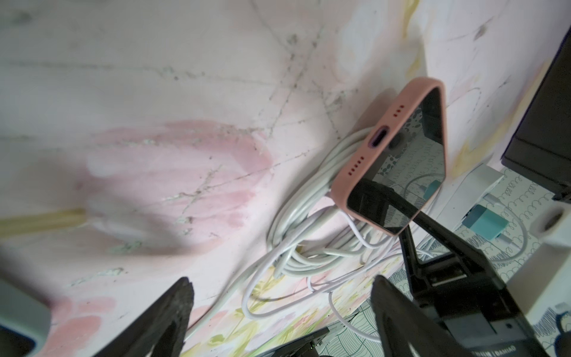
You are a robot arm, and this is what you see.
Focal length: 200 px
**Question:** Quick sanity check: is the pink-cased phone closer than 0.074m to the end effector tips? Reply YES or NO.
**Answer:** NO

